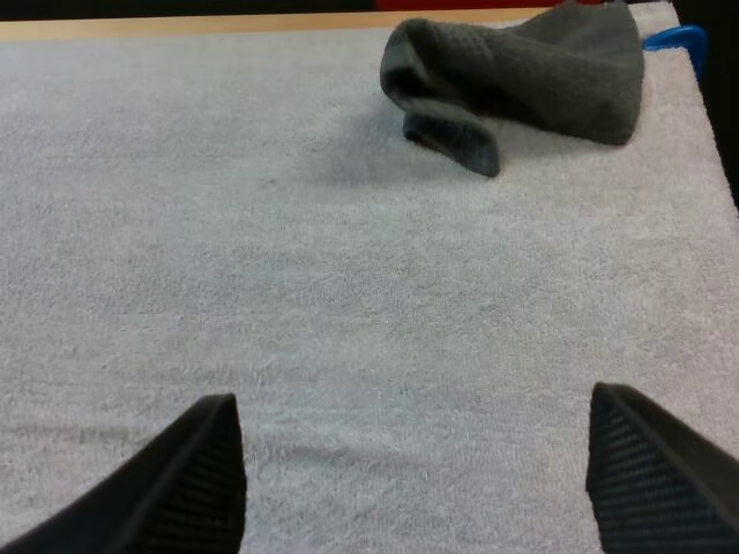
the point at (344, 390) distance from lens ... 39.2 centimetres.
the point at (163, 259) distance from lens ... 47.8 centimetres.
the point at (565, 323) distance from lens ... 41.2 centimetres.
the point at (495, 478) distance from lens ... 34.9 centimetres.
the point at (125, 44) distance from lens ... 68.9 centimetres.
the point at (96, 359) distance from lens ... 42.2 centimetres.
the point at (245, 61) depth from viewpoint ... 64.7 centimetres.
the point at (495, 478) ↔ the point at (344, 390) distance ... 9.5 centimetres.
